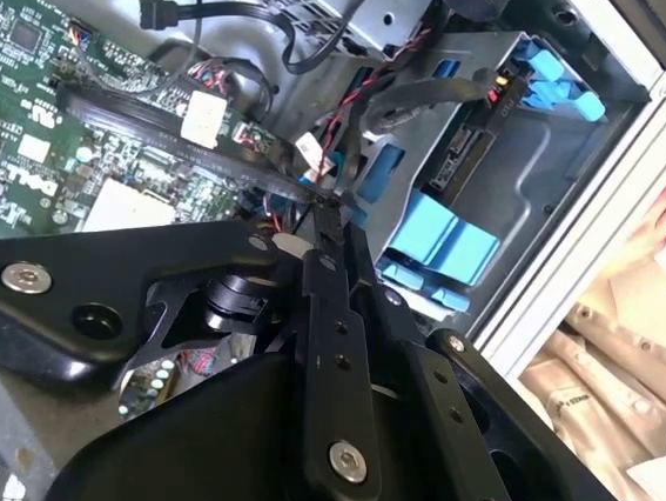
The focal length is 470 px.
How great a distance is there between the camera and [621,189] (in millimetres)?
217

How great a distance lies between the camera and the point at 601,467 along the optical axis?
22.74 inches

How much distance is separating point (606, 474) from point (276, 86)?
597 millimetres

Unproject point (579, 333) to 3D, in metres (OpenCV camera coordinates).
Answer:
(0.423, 0.142, 0.808)

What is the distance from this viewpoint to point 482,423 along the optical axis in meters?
0.102

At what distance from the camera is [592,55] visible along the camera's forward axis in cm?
19.0

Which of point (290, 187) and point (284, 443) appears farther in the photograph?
point (290, 187)

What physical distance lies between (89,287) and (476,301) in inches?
7.85

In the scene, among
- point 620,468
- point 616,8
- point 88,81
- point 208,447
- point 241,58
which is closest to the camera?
point 208,447

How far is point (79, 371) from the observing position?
6.2 cm

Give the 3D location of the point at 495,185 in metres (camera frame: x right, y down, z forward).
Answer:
(0.089, -0.036, 0.260)

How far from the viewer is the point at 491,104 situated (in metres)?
0.188

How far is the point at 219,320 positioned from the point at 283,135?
0.747 ft

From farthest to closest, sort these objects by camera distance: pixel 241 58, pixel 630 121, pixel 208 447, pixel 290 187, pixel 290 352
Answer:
pixel 241 58
pixel 630 121
pixel 290 187
pixel 290 352
pixel 208 447

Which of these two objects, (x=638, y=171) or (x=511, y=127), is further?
(x=511, y=127)

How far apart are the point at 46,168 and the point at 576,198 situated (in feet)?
0.915

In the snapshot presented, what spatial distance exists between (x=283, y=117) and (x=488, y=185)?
0.139m

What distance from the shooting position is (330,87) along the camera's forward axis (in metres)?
0.312

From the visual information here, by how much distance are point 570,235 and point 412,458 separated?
17.9 centimetres

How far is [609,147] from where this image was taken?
211mm

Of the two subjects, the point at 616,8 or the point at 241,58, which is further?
the point at 241,58

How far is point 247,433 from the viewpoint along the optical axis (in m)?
0.069

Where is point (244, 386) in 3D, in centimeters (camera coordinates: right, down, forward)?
(-1.5, 2.3, 7.7)
